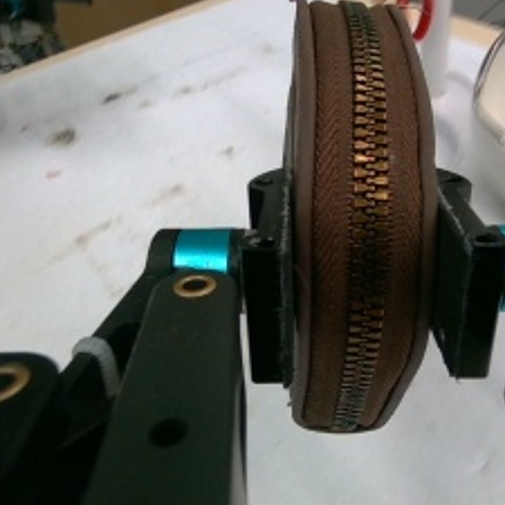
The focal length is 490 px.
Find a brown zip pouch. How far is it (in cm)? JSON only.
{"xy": [360, 138], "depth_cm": 9.4}
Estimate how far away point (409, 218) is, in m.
0.092
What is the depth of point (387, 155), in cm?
9.3
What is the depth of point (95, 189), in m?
0.354
